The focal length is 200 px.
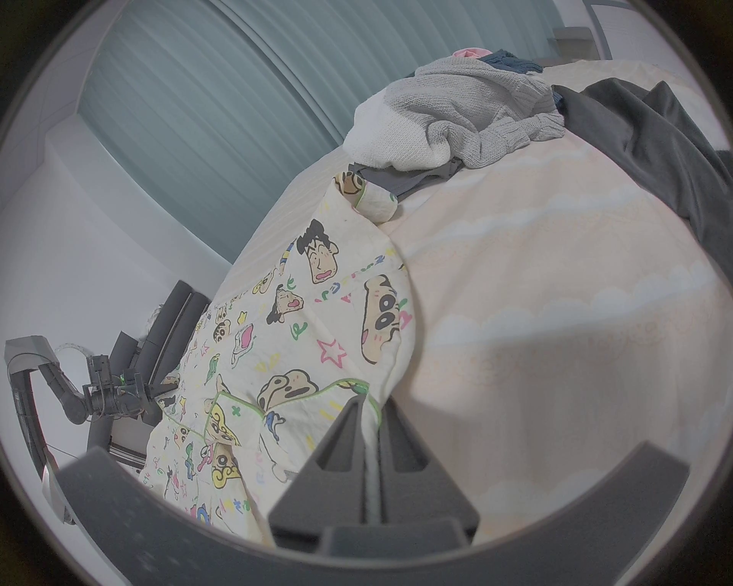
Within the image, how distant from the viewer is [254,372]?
14.0cm

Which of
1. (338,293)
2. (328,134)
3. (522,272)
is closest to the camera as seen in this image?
(522,272)

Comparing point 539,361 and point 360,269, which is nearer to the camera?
point 539,361

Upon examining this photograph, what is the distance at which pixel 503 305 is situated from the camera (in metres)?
0.09

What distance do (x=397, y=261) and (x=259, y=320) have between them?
15.5 cm

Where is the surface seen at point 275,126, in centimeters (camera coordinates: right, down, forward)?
(-57.0, -105.9, 94.8)

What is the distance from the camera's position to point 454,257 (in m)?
0.12

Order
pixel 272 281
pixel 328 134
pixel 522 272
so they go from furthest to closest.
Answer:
1. pixel 328 134
2. pixel 272 281
3. pixel 522 272

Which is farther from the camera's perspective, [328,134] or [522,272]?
[328,134]

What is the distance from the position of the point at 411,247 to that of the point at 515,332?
3.73 inches

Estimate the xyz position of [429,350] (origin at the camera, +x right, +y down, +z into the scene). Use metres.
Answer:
(0.033, 0.029, 0.097)

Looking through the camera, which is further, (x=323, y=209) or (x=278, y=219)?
(x=278, y=219)

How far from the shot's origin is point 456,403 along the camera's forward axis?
0.08 meters

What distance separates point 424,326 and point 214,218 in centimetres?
209.8

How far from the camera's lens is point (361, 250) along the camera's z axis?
0.15m

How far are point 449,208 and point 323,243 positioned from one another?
0.11 meters

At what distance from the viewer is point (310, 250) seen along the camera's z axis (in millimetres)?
174

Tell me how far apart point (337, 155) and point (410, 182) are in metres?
0.64

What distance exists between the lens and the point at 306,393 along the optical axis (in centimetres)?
10.4

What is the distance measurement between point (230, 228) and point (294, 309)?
78.13 inches

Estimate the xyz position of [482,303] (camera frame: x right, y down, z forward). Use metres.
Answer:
(0.062, 0.005, 0.095)

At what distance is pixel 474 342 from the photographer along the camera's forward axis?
0.09m

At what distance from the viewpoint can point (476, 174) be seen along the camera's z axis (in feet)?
0.54
